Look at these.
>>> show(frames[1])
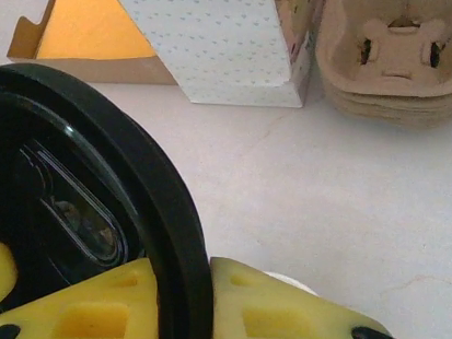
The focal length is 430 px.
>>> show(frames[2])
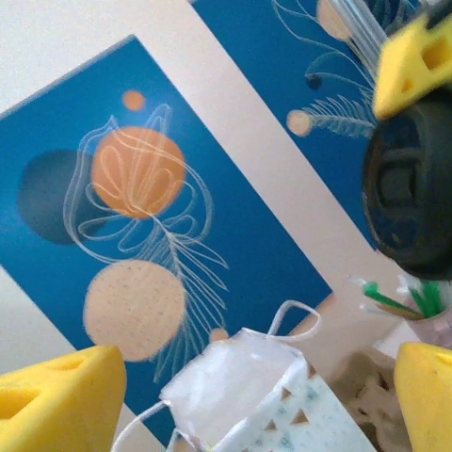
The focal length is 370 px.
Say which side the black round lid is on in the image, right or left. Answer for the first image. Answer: left
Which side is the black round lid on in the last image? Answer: right
